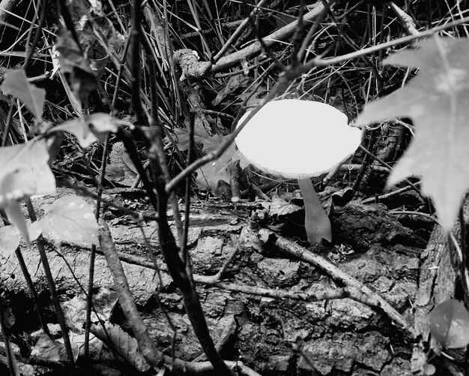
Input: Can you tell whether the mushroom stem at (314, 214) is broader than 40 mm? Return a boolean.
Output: false
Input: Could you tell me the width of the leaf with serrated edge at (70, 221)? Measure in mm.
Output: approx. 35 mm
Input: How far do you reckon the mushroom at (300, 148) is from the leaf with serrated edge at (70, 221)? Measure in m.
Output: approx. 0.201 m
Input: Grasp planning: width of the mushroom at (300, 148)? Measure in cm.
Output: approx. 8.6 cm
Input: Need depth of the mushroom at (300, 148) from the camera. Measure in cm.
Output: approx. 52.5 cm
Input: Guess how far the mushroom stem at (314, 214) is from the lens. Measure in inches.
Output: approx. 21.5 in
